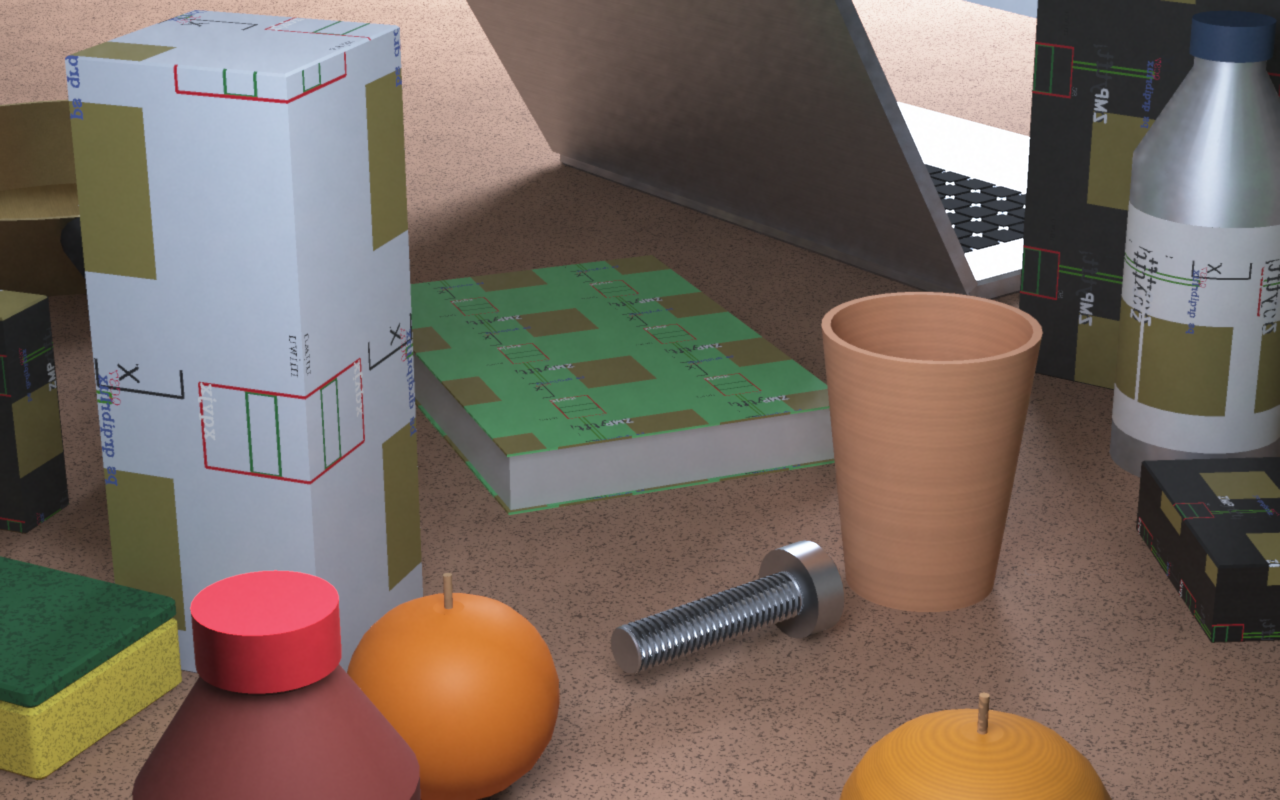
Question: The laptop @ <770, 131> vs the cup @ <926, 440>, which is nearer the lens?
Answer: The cup is closer to the camera.

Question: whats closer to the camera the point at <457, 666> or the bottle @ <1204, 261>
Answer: The point at <457, 666>, I think.

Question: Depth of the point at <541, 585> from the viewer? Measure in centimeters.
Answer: Roughly 78.1 centimeters.

